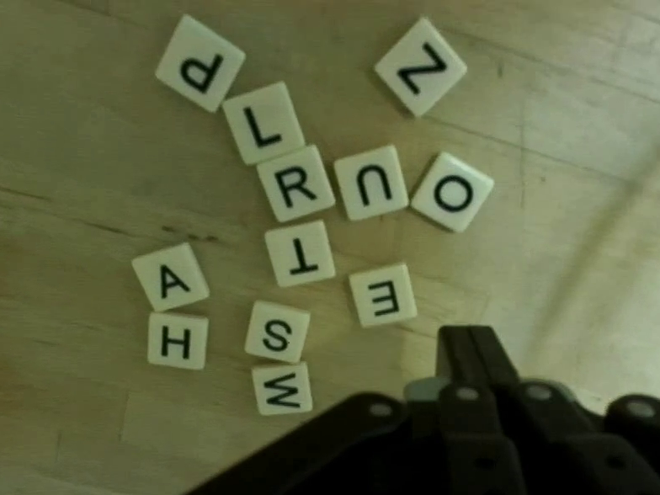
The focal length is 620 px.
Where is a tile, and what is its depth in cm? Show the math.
Pixel: (419, 68)
Edge pixels: (394, 93), (447, 42)
Apparent span = sqrt((447 - 394)^2 + (93 - 42)^2) = 74 px
Physical span: about 1.9 cm
Depth = focal length * physical span / apparent span = 620 * 1.9 / 74 = 15.9 cm
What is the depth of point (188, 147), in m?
0.181
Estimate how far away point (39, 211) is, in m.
0.189
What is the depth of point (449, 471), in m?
0.095
